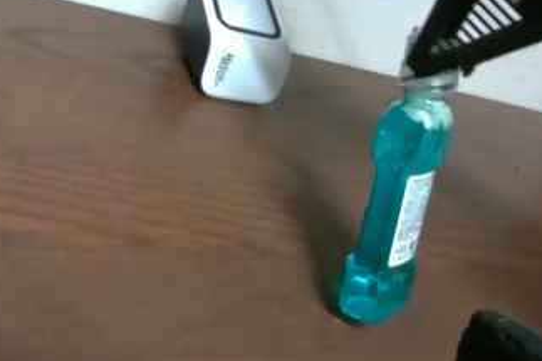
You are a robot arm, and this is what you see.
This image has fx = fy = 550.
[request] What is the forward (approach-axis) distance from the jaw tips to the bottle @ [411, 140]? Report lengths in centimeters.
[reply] Approximately 20 cm.
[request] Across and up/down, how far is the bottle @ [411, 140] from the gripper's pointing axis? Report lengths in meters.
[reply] 0.12 m right, then 0.06 m down.
